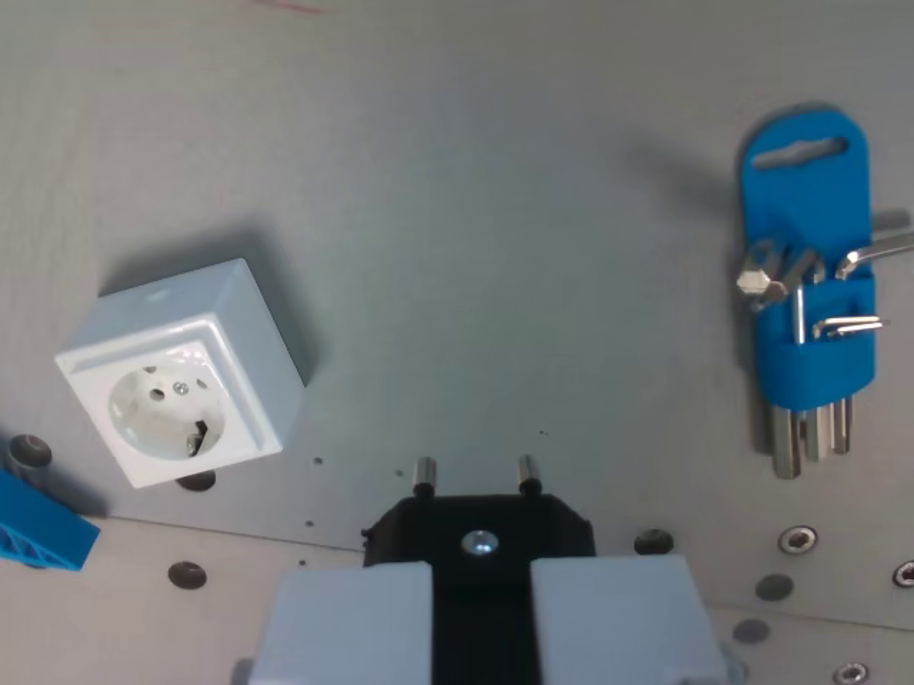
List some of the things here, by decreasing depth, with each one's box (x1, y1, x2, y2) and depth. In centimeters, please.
blue plastic part: [0, 471, 100, 571], 37.0 cm
metal hex key: [835, 234, 914, 280], 32.2 cm
blue plastic part: [740, 110, 875, 411], 31.8 cm
white power socket: [56, 260, 304, 488], 30.1 cm
metal hex key: [737, 238, 783, 297], 28.7 cm

